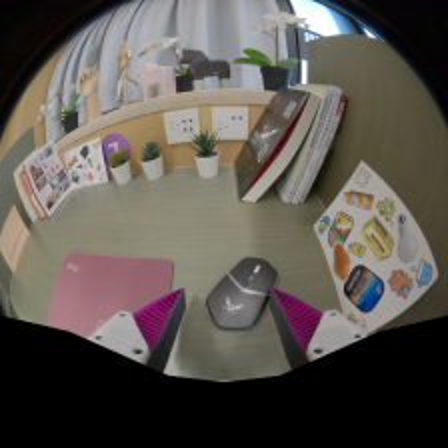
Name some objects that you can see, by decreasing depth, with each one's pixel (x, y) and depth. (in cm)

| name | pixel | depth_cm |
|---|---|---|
| book | [85, 165] | 42.0 |
| small potted succulent | [119, 161] | 39.9 |
| purple round card | [113, 143] | 39.8 |
| small potted succulent | [151, 155] | 39.3 |
| white power outlet | [179, 127] | 38.3 |
| white power outlet | [229, 123] | 38.1 |
| small potted succulent | [207, 159] | 37.8 |
| book | [289, 181] | 31.5 |
| book | [319, 157] | 26.3 |
| book | [289, 115] | 23.6 |
| black computer mouse | [237, 303] | 17.6 |

